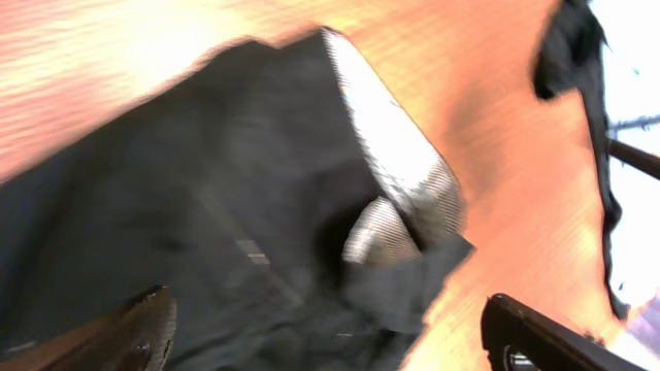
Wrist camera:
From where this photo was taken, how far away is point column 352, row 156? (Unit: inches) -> 9.8 inches.
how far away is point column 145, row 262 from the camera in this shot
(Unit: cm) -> 21.3 centimetres.
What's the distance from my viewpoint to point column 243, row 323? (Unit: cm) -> 25.2 centimetres.
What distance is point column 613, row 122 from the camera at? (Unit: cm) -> 42.6 centimetres.
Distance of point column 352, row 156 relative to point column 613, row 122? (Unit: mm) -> 395 millimetres.
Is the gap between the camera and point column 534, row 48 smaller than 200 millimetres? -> No.
